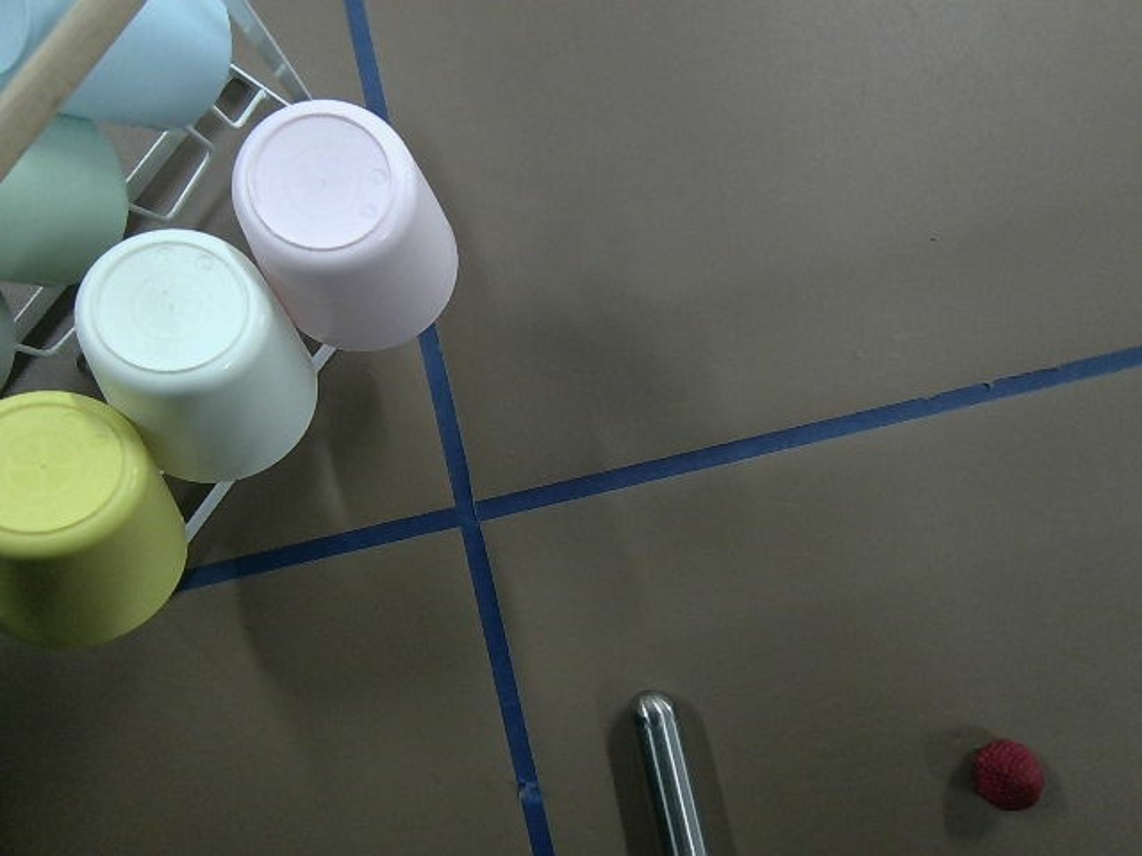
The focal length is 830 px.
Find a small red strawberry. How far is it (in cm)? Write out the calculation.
Pixel: (1005, 767)
Endpoints: (1008, 740), (1008, 810)
Size in pixels = 810 - 740 = 70 px
Actual size ≈ 3.0 cm
Depth = focal length × actual size / size in pixels = 830 × 3.0 / 70 = 35.6 cm
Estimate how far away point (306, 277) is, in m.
0.263
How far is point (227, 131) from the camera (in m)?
0.410
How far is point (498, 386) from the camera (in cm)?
40.7
